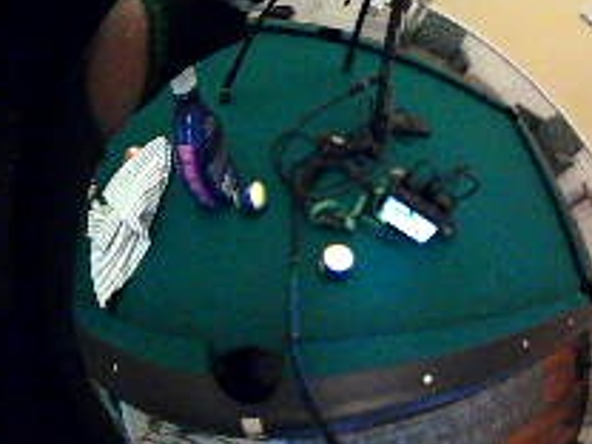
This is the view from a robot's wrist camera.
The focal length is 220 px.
Prompt: Say which is nearer to the lens: the spot at pixel (342,214) or the spot at pixel (274,52).
Response: The spot at pixel (342,214).

Prompt: Which is nearer in depth, the spot at pixel (408,334) or the spot at pixel (556,234)?
Response: The spot at pixel (408,334).

Prompt: depth from camera for the spot at pixel (408,214)
(Unit: cm) Roughly is fine.
Response: 36 cm.

Prompt: In the actual world, the spot at pixel (342,214) is how far from the spot at pixel (408,334)? (Unit: cm) Roughly is fine.
Response: 26 cm.

Prompt: Please tell me the depth of the spot at pixel (200,149) as seen from the camera. (Unit: cm) Roughly is fine.
Response: 32 cm.

Prompt: How far is the spot at pixel (223,382) from me, looking through this camera? (Unit: cm) Roughly is fine.
Response: 31 cm.

Prompt: Now find how far the spot at pixel (200,149) is from the spot at pixel (223,382). (Unit: cm) Roughly is fine.
Response: 36 cm.

Prompt: What distance separates the spot at pixel (408,214) from the spot at pixel (274,52)? (Unit: cm) Roughly is fine.
Response: 82 cm.

